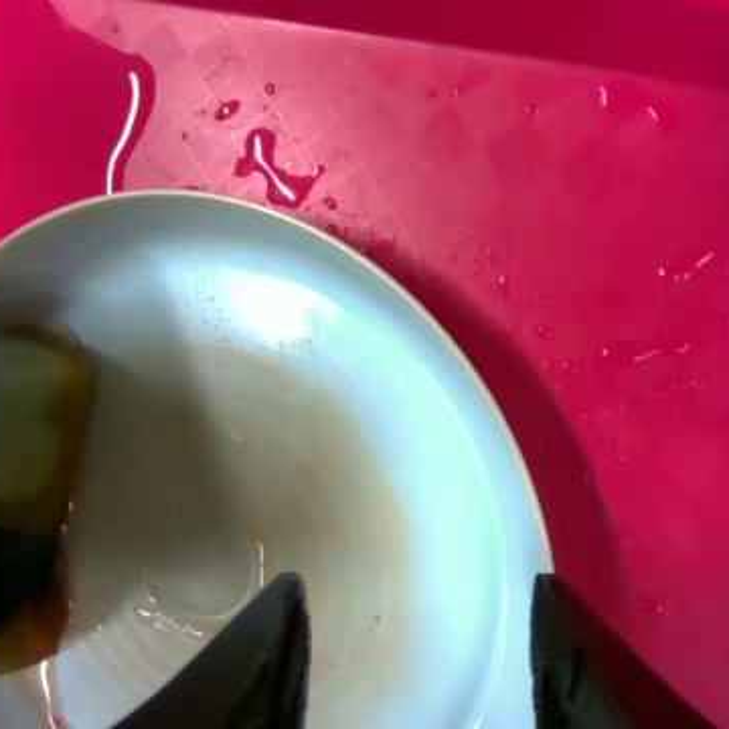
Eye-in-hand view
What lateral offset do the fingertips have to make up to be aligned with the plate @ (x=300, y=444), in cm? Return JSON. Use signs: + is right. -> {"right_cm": -3.0}
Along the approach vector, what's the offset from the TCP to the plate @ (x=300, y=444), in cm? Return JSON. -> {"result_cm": 6.7}
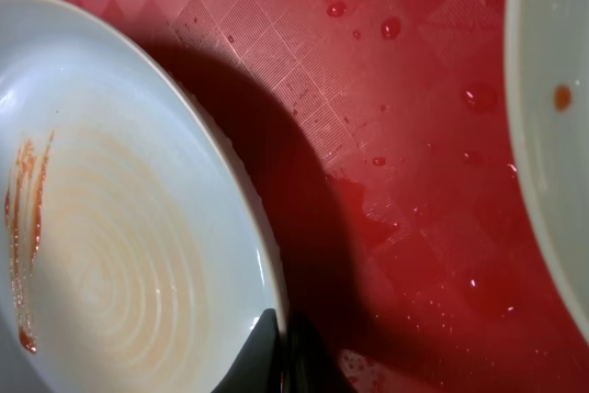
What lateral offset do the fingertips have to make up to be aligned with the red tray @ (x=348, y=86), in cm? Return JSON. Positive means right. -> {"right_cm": 1.5}
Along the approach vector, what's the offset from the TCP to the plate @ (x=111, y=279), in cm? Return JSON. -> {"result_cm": 3.3}
